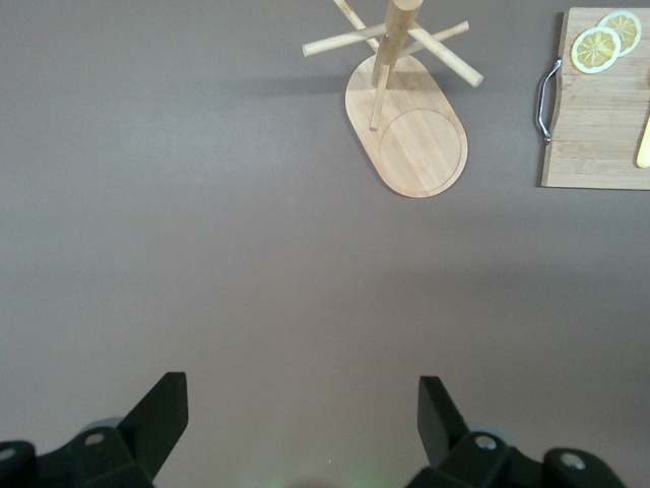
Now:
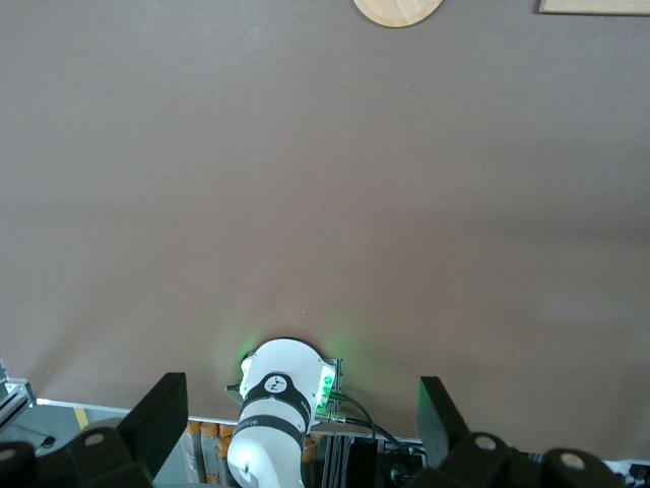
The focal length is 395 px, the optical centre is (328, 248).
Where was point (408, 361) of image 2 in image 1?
out of view
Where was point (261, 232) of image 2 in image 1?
[288, 380]
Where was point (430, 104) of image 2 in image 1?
[451, 260]
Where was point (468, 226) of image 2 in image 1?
[494, 369]
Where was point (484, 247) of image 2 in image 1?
[512, 390]
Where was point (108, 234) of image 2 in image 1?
[128, 384]
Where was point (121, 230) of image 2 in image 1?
[142, 380]
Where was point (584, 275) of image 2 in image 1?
[614, 415]
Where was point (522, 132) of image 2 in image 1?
[537, 283]
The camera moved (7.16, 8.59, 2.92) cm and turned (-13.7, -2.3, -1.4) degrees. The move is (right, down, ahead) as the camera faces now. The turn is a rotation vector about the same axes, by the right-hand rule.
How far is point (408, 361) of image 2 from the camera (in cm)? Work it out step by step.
Match in image 1: out of view, so can't triangulate
Depth by eye ≈ 76.1 cm
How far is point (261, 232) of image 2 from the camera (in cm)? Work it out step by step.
Match in image 1: (288, 380)
Lens distortion: small
Corrected for the turn = (288, 380) rotated by (13.7, 2.3, 1.4) degrees = (304, 280)
Parallax in y = 280 − 232 = 48 px
Pixels from centre = 280 − 248 = 32 px
Depth = (focal length × move down − pixels from centre × move ahead) ÷ parallax = (395 × 8.59 − 32 × 2.92) ÷ 48 = (3393.05 − 93.44) ÷ 48 = 3299.61 ÷ 48 = 68.7 cm
